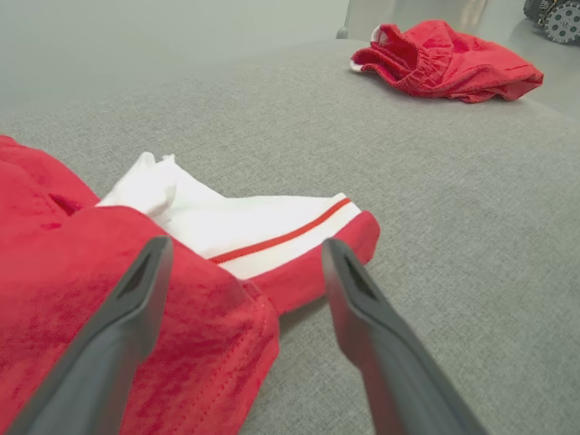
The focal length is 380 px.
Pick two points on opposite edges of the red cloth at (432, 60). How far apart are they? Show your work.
Actual size ≈ 17.8 cm
Edge pixels: (373, 35), (519, 97)
Size in pixels = √((519 - 373)² + (97 - 35)²) = 159 px
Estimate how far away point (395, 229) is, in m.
0.239
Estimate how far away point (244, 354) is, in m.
0.128
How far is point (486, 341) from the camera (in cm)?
19.3
